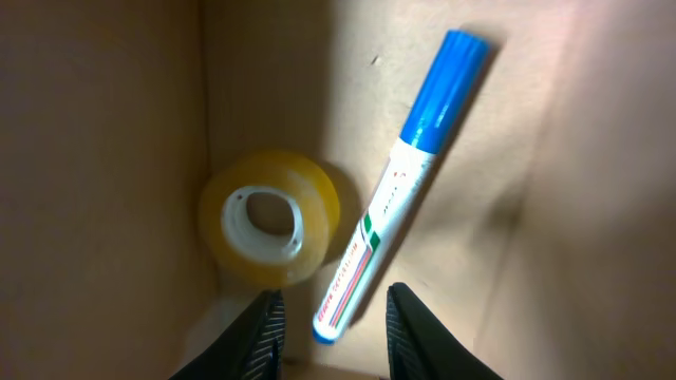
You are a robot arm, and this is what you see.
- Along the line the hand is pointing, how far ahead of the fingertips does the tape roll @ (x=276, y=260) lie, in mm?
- 53 mm
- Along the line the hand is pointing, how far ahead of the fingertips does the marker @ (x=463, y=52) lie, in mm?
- 44 mm
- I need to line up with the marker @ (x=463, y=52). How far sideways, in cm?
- 4.0 cm right
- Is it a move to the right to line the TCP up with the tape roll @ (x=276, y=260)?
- no
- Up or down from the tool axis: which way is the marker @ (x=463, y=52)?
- up
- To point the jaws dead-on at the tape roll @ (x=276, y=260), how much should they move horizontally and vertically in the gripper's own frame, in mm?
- 26 mm left; 21 mm down
